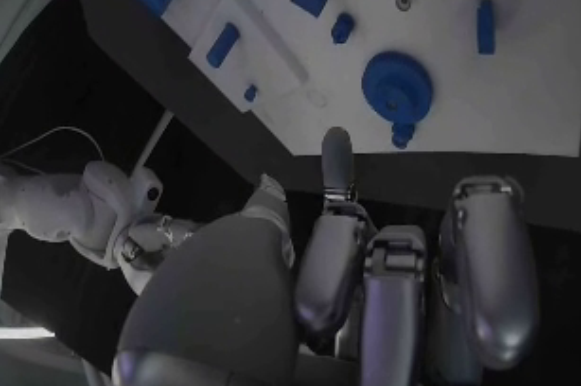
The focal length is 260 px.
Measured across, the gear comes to 0.06m.
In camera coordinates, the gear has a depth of 0.19m.
